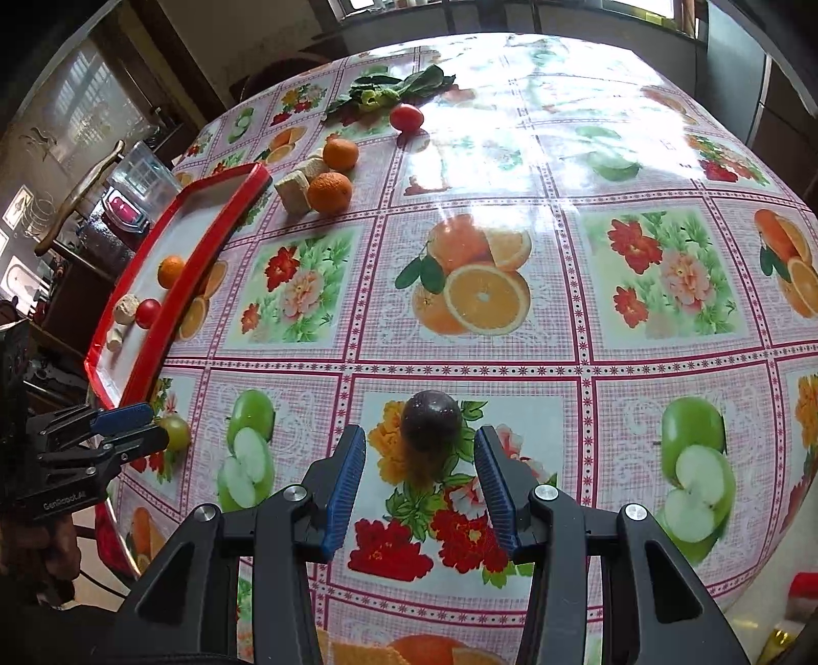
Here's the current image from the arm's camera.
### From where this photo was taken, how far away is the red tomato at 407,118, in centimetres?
24.5 centimetres.

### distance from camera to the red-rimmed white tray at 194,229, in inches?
11.9 inches.

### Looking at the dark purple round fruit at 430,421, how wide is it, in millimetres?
26 millimetres.

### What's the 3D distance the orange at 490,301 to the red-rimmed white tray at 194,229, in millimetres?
372 millimetres.

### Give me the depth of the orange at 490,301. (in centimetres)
16.7 centimetres.

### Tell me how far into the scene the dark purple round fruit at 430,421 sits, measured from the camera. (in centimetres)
13.0 centimetres.

